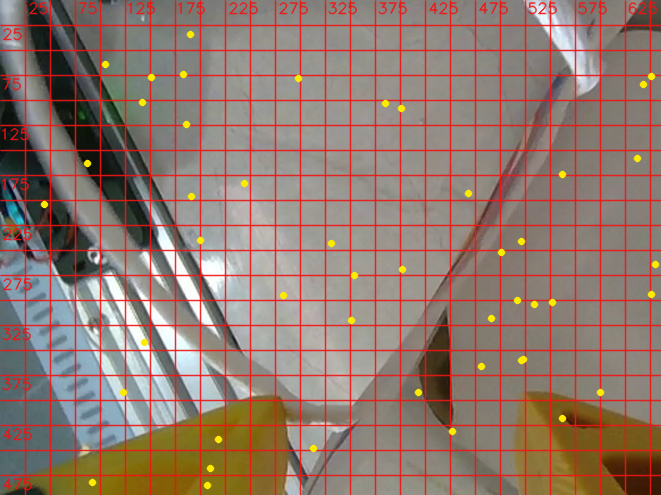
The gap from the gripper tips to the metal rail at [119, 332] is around 35.5 centimeters.
